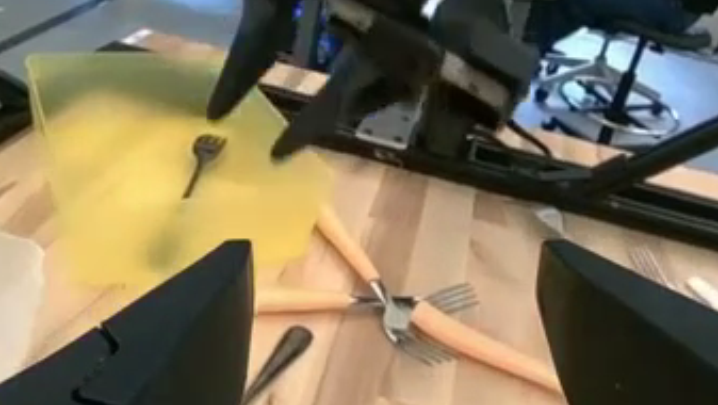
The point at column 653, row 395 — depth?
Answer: Approximately 7.8 centimeters
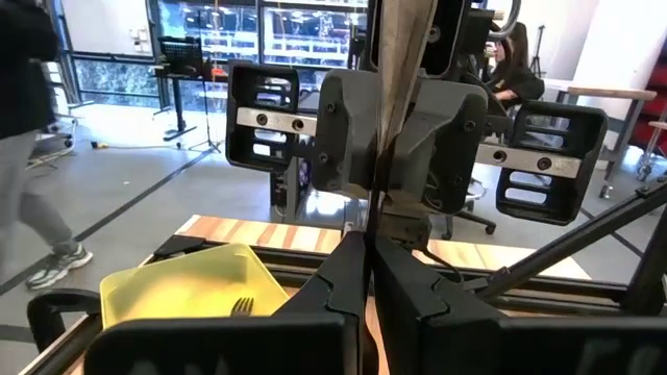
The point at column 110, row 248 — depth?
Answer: Approximately 194.0 centimeters
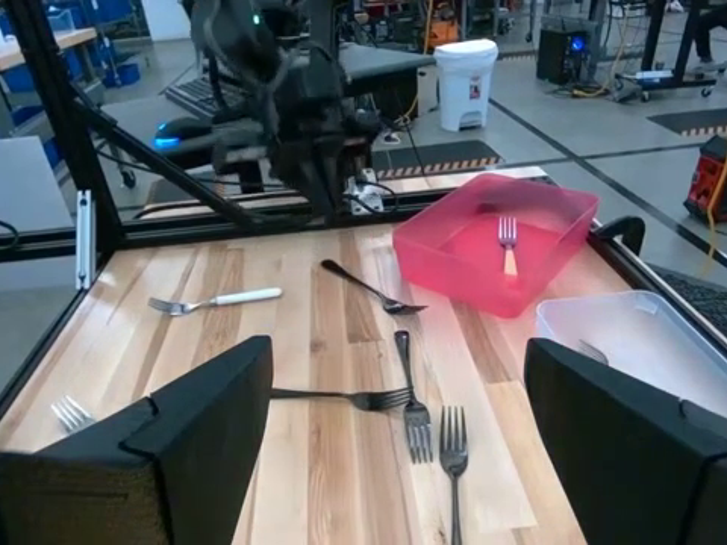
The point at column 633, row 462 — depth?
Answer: Approximately 7.1 centimeters
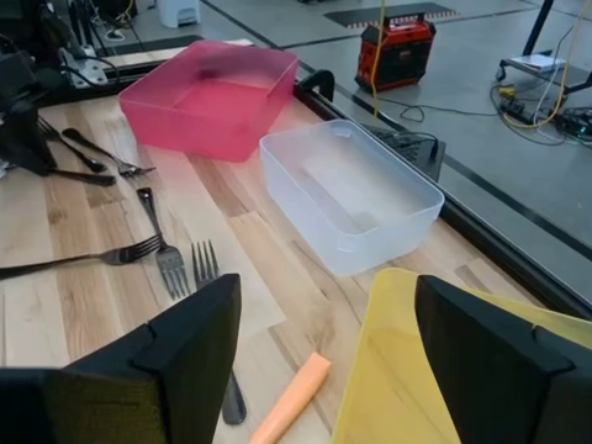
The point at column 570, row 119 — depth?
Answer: Approximately 243.3 centimeters
